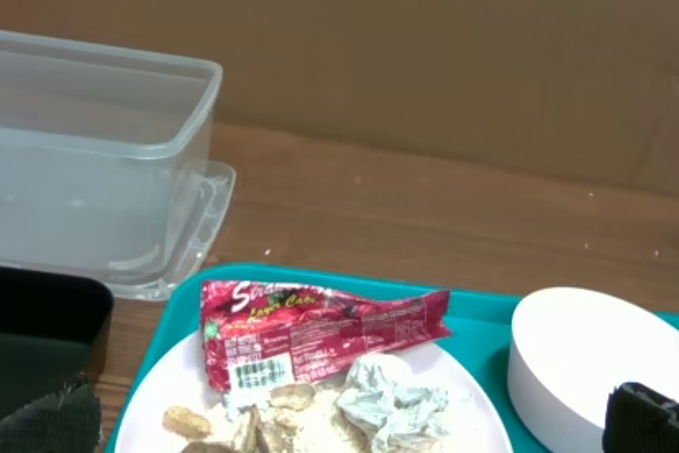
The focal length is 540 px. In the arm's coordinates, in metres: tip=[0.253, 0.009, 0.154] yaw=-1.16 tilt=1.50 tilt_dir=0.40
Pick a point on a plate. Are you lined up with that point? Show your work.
Plate: at (173, 386)
Going straight down, the gripper lands: below the image
Gap right in the image ≈ -0.067 m
Gap up in the image ≈ 0.126 m
Image right, in the arm's axes = (cos(yaw), sin(yaw)) = (cos(-1.16), sin(-1.16)) = (0.399, -0.917)
Image up, in the arm's axes = (-sin(yaw), cos(yaw)) = (0.917, 0.399)
Move = gap right * image right + gap up * image up = -0.067 * (0.399, -0.917) + 0.126 * (0.917, 0.399) = (0.089, 0.112) m
Target = tip + move = (0.253, 0.009) + (0.089, 0.112) = (0.342, 0.121) m
Length of the move = sqrt(0.089^2 + 0.112^2) = 0.143 m
Lined up (within 0.02 m)? 0.143 >= 0.02, so no
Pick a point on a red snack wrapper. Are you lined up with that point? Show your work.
Red snack wrapper: at (289, 330)
Going straight down, the gripper lands: below the image
Gap right in the image ≈ -0.013 m
Gap up in the image ≈ 0.150 m
Image right, in the arm's axes = (cos(yaw), sin(yaw)) = (cos(-1.16), sin(-1.16)) = (0.399, -0.917)
Image up, in the arm's axes = (-sin(yaw), cos(yaw)) = (0.917, 0.399)
Move = gap right * image right + gap up * image up = -0.013 * (0.399, -0.917) + 0.150 * (0.917, 0.399) = (0.132, 0.072) m
Target = tip + move = (0.253, 0.009) + (0.132, 0.072) = (0.385, 0.081) m
Length of the move = sqrt(0.132^2 + 0.072^2) = 0.150 m
Lined up (within 0.02 m)? 0.150 >= 0.02, so no
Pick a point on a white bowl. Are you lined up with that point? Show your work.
White bowl: at (594, 343)
Going straight down, the gripper lands: below the image
Gap right in the image ≈ 0.185 m
Gap up in the image ≈ 0.195 m
Image right, in the arm's axes = (cos(yaw), sin(yaw)) = (cos(-1.16), sin(-1.16)) = (0.399, -0.917)
Image up, in the arm's axes = (-sin(yaw), cos(yaw)) = (0.917, 0.399)
Move = gap right * image right + gap up * image up = 0.185 * (0.399, -0.917) + 0.195 * (0.917, 0.399) = (0.253, -0.092) m
Target = tip + move = (0.253, 0.009) + (0.253, -0.092) = (0.506, -0.083) m
Length of the move = sqrt(0.253^2 + (-0.092)^2) = 0.269 m
Lined up (within 0.02 m)? 0.269 >= 0.02, so no
